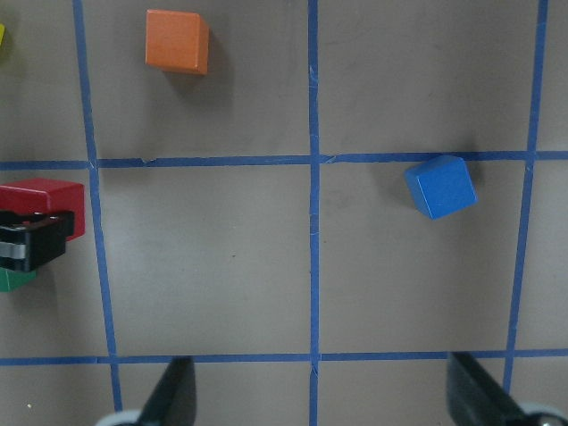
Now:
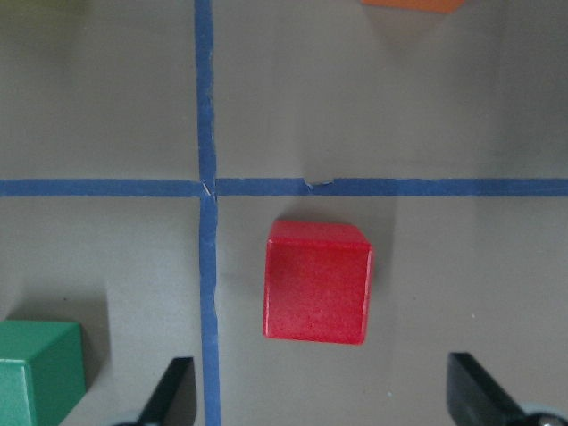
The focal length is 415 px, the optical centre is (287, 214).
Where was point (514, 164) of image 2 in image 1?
[246, 149]
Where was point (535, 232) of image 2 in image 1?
[260, 183]
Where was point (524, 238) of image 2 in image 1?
[255, 187]
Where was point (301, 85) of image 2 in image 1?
[135, 111]
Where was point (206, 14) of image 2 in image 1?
[85, 77]
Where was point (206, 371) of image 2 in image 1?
[100, 261]
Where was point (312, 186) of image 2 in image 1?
[145, 162]
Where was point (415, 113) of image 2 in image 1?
[194, 124]
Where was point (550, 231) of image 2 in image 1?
[268, 183]
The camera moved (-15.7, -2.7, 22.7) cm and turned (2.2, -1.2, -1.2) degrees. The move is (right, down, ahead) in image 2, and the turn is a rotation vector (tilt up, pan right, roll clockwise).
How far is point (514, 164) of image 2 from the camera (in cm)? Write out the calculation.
Match in image 1: (246, 149)
Lens distortion: small
Without the rotation = (246, 149) rotated by (-2.2, 1.2, 1.2) degrees = (256, 165)
Disparity in x = 256 - 514 = -258 px
Pixels from centre = 256 - 287 = -31 px
Depth = (focal length * move right - pixels from centre * move ahead) / disparity = (415 * (-15.7) - (-31) * 22.7) / (-258) = (-6515.5 - (-703.7)) / (-258) = -5811.8 / (-258) = 22.5 cm
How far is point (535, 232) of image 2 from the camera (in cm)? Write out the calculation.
Match in image 1: (260, 183)
Lens distortion: small
Without the rotation = (260, 183) rotated by (-2.2, 1.2, 1.2) degrees = (269, 199)
Disparity in x = 269 - 535 = -266 px
Pixels from centre = 269 - 287 = -18 px
Depth = (focal length * move right - pixels from centre * move ahead) / disparity = (415 * (-15.7) - (-18) * 22.7) / (-266) = (-6515.5 - (-408.6)) / (-266) = -6106.9 / (-266) = 23.0 cm
